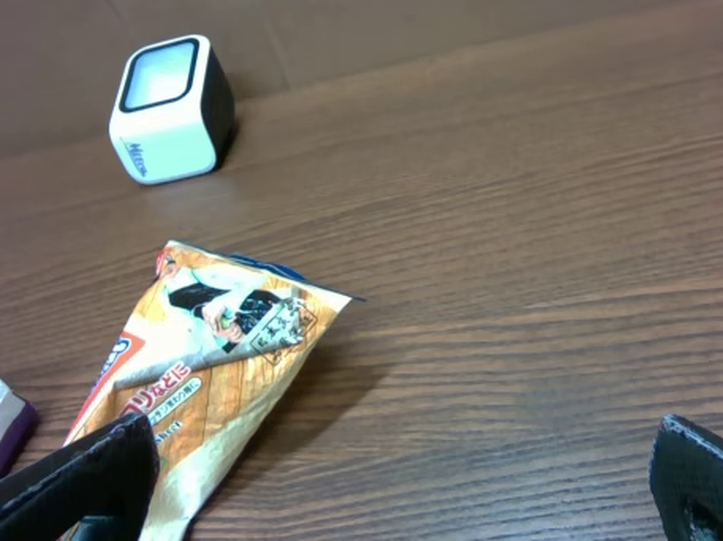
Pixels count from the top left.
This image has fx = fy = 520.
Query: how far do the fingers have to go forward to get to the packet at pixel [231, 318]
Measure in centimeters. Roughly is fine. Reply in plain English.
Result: About 11 centimetres along the axis.
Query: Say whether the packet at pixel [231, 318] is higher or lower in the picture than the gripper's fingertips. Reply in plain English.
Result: In the picture, the packet at pixel [231, 318] appears higher than the gripper's fingertips.
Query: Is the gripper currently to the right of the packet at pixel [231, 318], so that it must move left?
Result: Yes.
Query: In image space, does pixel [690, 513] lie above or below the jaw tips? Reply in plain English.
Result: Pixel [690, 513] appears below the jaw tips in the 2D image.
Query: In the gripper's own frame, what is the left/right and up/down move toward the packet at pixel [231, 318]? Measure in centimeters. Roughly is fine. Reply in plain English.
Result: It's 7 centimetres left and 4 centimetres down in the gripper's frame.
